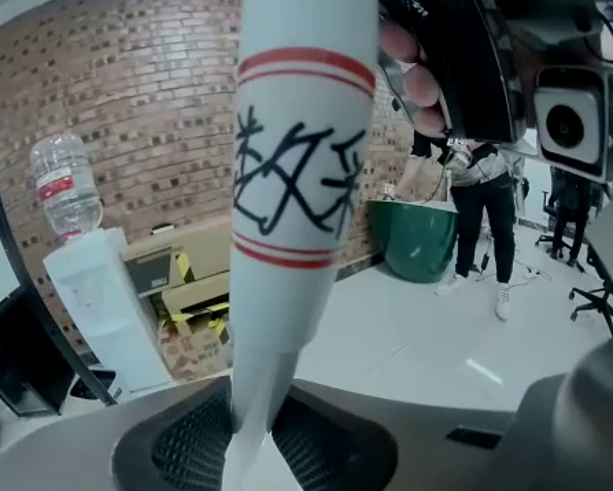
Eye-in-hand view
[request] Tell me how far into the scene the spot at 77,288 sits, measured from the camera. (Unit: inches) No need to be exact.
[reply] Its depth is about 19 inches.
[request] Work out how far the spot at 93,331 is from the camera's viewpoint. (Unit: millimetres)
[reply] 548 millimetres.
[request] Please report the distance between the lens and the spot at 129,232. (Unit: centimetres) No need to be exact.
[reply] Roughly 87 centimetres from the viewpoint.
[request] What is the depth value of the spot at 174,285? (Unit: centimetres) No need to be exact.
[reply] 78 centimetres, roughly.
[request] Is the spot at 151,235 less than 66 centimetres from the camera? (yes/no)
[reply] no
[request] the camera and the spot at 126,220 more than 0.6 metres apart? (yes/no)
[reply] yes
